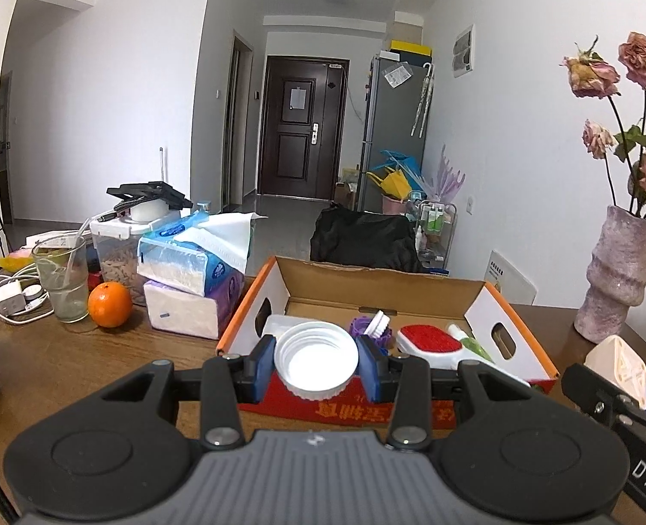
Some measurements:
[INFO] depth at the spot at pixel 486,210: 1.50 m.
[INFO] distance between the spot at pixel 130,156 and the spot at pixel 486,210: 2.76 m.
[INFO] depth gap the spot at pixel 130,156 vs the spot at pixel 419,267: 0.96 m.
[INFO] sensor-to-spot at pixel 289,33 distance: 3.73 m.
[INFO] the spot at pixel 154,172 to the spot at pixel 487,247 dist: 2.56 m.
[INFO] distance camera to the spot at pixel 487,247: 1.46 m.
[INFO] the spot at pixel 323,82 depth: 4.06 m.
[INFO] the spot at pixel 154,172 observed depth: 2.41 m.
